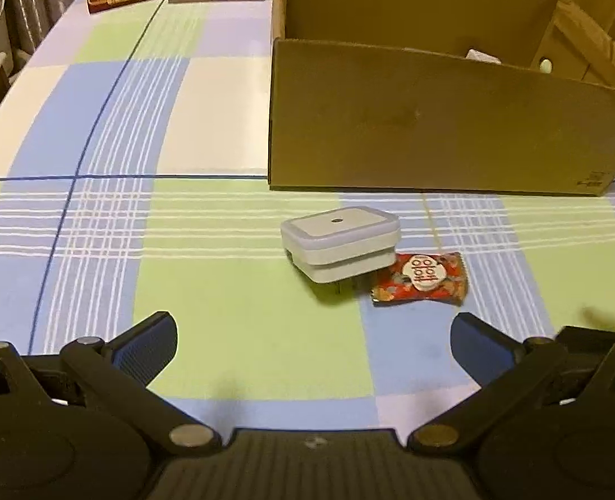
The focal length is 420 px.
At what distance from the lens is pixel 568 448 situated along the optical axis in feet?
0.168

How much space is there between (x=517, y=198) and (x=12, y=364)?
368 mm

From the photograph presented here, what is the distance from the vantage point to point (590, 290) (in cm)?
28.7

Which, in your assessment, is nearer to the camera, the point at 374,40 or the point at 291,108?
the point at 291,108

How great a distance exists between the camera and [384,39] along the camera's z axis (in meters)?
0.415

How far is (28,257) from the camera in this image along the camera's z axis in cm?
25.9

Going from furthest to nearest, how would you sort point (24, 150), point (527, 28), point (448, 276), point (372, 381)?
1. point (527, 28)
2. point (24, 150)
3. point (448, 276)
4. point (372, 381)

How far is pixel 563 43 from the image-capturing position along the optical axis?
14.43 inches

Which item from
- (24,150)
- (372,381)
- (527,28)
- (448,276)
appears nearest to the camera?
(372,381)

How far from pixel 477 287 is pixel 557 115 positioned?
0.140 meters

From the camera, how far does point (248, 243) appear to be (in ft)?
0.941

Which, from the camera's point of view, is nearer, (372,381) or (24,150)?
(372,381)

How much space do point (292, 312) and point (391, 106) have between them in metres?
0.144

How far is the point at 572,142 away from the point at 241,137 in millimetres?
275

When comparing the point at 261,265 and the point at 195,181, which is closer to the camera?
the point at 261,265

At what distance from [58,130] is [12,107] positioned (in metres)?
0.085

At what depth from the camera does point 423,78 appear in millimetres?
229

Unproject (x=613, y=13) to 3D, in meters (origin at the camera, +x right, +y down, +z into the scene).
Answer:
(0.666, -0.496, 0.616)

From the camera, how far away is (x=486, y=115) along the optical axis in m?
0.255

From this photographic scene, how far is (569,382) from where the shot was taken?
3.10 inches

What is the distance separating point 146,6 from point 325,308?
1.520ft

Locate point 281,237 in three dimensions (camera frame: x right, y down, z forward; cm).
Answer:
(-1.6, -0.8, 26.6)

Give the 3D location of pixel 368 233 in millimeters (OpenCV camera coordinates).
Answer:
(34, -9, 235)
